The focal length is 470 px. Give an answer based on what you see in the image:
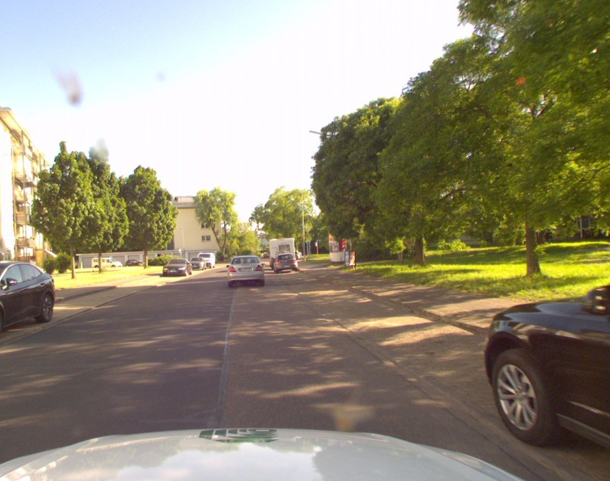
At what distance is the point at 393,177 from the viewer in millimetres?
16436

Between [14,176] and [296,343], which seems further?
[14,176]

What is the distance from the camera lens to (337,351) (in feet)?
24.5

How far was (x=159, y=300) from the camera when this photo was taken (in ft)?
54.6

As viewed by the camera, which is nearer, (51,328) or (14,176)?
(51,328)

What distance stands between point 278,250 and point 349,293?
26.7 meters

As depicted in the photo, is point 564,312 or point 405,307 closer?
point 564,312

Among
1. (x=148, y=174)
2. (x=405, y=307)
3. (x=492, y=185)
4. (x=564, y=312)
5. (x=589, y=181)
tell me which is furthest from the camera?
(x=148, y=174)

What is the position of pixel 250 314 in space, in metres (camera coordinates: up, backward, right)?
(-1.86, -11.92, -1.43)

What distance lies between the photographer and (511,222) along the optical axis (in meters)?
14.6

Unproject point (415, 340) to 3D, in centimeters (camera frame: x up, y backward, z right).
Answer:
(-164, -822, 175)

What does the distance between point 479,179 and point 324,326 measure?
23.3 feet

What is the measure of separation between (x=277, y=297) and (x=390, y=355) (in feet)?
30.8

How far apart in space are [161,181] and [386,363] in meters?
52.4

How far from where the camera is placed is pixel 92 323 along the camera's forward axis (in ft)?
36.8

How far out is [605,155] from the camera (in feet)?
30.5

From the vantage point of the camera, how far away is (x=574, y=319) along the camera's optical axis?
3.45 metres

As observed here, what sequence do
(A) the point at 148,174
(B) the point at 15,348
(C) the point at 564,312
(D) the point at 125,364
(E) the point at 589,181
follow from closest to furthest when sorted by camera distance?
(C) the point at 564,312 < (D) the point at 125,364 < (B) the point at 15,348 < (E) the point at 589,181 < (A) the point at 148,174

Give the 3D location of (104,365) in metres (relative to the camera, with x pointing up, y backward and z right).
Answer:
(-1.79, -6.44, -2.91)

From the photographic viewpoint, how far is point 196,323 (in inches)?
411

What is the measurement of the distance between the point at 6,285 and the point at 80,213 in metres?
21.8

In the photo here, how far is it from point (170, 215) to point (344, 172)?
3377cm

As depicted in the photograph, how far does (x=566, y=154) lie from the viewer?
10.9m
